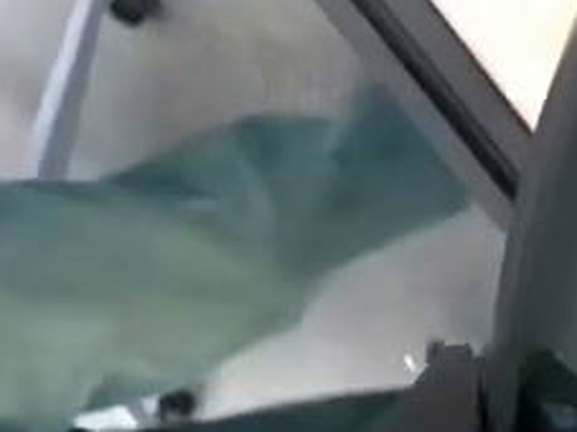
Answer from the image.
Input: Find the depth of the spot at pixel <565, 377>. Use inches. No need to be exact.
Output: ~4 in
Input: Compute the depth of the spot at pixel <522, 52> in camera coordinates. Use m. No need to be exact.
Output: ~0.16 m
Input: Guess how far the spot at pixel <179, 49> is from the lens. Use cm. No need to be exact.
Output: ~113 cm
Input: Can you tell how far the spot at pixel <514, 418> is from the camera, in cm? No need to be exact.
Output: ~9 cm
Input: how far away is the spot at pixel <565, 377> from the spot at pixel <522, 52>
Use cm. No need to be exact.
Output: ~9 cm
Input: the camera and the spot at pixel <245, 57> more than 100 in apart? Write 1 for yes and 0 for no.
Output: 0
